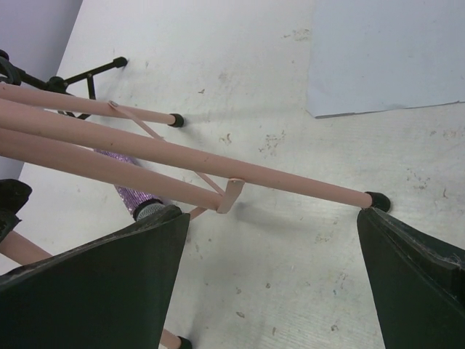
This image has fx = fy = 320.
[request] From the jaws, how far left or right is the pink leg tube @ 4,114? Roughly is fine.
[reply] Left by 5 in.
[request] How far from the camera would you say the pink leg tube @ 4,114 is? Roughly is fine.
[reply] 6 in.
